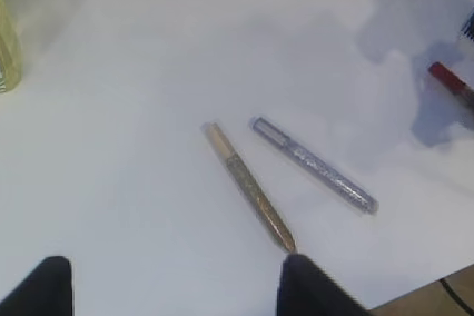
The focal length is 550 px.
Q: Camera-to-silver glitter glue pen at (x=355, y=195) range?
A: 470 mm
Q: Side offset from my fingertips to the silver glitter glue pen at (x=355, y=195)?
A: 157 mm to the right
